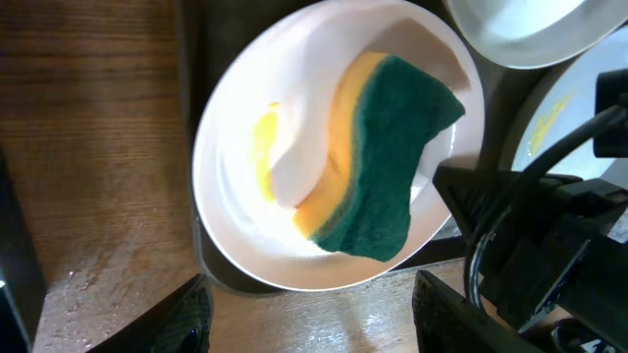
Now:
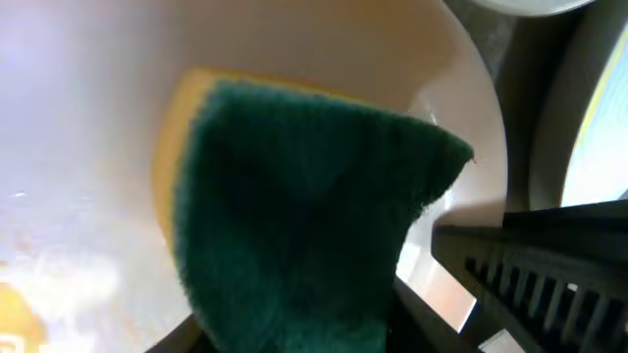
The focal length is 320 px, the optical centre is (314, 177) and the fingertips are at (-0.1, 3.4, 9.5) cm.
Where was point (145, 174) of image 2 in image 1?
[332, 92]
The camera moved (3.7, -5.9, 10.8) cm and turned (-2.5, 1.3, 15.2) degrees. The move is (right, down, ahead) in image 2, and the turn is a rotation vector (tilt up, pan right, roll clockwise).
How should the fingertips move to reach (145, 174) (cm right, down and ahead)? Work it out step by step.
In image 1: (332, 92)
Lens distortion: small
Corrected for the turn = (332, 92) rotated by (2.5, -1.3, -15.2) degrees = (300, 76)
Parallax in x = 300 - 145 = 155 px
Pixels from centre = 300 - 314 = -14 px
Depth = (focal length * move right - pixels from centre * move ahead) / parallax = (320 * 3.7 - (-14) * 10.8) / 155 = (1184 - (-151.2)) / 155 = 1335.2 / 155 = 8.6 cm
Right of the camera = (x - centre x) * depth / focal length = (145 - 314) * 8.6 / 320 = -4.5 cm
Down from the camera = (y - centre y) * depth / focal length = (174 - 177) * 8.6 / 320 = -0.1 cm
Offset = (right, down, depth) - fingertips = (-4.5, -0.1, 8.6) - (-0.1, 3.4, 9.5) = (-4.4, -3.5, -0.9) cm
Would the fingertips close on that exact spot? no
